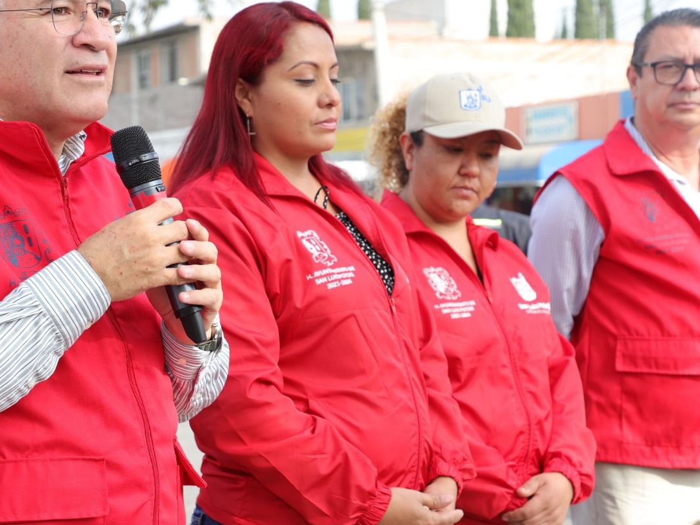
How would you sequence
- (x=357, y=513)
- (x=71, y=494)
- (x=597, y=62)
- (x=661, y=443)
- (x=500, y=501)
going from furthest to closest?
(x=597, y=62) → (x=661, y=443) → (x=500, y=501) → (x=357, y=513) → (x=71, y=494)

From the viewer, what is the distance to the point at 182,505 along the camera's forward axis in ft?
6.75

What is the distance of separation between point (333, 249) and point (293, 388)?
1.28 ft

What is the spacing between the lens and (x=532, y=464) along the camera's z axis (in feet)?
10.3

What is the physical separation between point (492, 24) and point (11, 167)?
52.1 m

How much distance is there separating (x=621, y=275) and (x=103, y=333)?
221 cm

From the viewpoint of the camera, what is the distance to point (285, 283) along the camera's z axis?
2.57 metres

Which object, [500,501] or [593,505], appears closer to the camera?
[500,501]

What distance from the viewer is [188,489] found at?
21.3 ft

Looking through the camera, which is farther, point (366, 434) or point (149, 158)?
point (366, 434)

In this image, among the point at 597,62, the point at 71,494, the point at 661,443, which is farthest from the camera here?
the point at 597,62

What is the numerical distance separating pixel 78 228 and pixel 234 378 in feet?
2.00

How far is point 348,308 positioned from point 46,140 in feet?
3.15

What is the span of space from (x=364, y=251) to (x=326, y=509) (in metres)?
0.73

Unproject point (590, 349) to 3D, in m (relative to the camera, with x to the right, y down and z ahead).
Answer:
(0.86, 0.31, 3.63)

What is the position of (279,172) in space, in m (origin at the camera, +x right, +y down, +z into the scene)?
(-0.20, -0.25, 2.81)

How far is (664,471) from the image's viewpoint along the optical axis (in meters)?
3.50

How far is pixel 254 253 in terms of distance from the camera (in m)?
2.57

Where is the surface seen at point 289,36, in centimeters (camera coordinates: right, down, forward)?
(-17, -62, 278)

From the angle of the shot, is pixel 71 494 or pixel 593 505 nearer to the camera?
pixel 71 494

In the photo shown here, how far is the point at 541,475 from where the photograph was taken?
3085 mm

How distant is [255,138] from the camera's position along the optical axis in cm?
287

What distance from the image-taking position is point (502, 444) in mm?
3069
